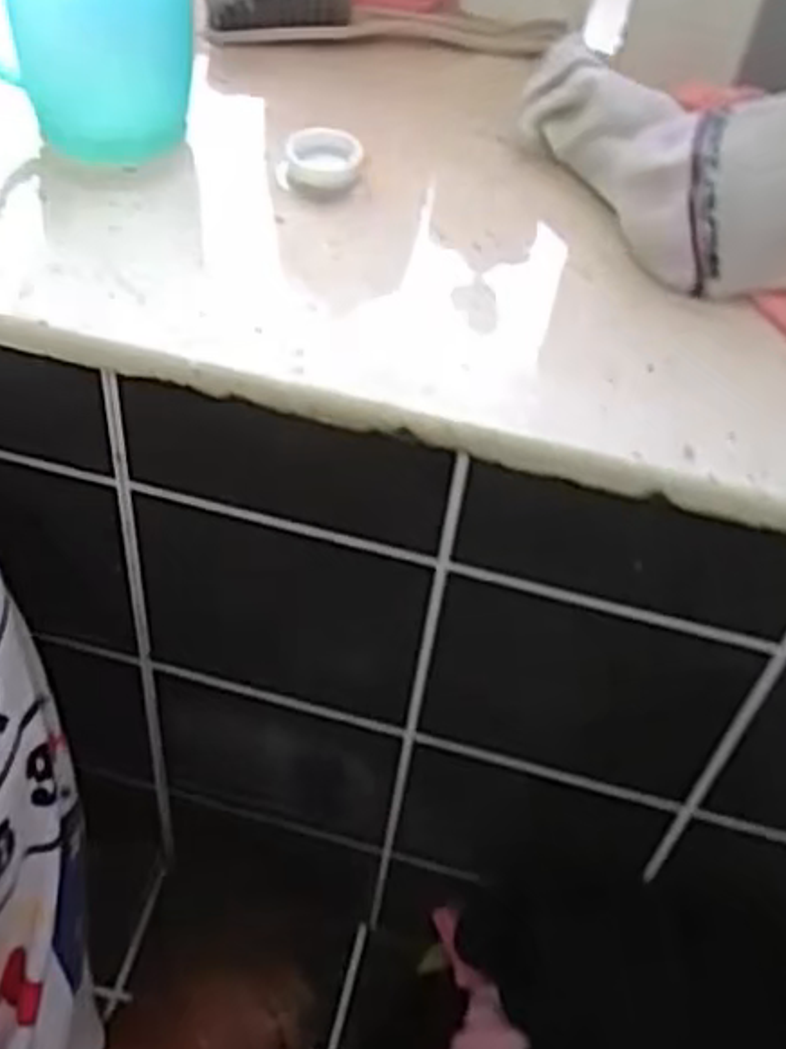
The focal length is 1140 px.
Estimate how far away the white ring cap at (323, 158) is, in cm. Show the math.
Opposite edges: (281, 161), (364, 161)
Actual span ≈ 3.9 cm
Apparent span = 364 − 281 = 83 px
Depth = focal length × actual span / apparent span = 1140 × 3.9 / 83 = 53.6 cm
